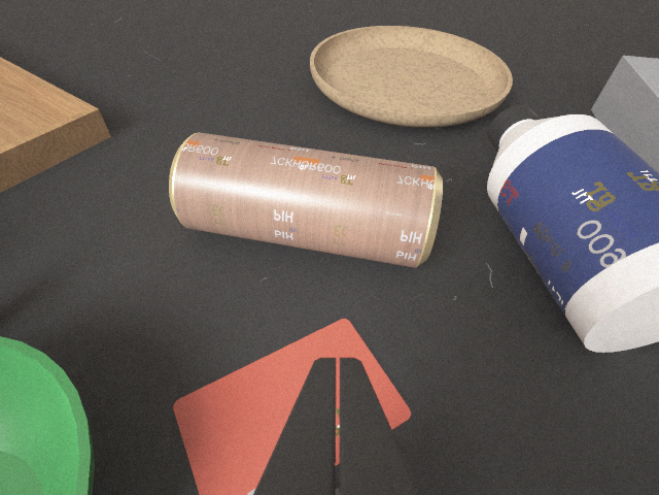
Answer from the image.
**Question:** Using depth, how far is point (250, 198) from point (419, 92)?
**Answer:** 8.7 inches.

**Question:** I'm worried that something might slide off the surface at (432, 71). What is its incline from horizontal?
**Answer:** 0°.

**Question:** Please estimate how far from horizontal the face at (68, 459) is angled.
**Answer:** 50°.

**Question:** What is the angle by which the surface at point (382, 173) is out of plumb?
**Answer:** 84°.

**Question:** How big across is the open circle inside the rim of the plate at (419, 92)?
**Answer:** 6.6 inches.

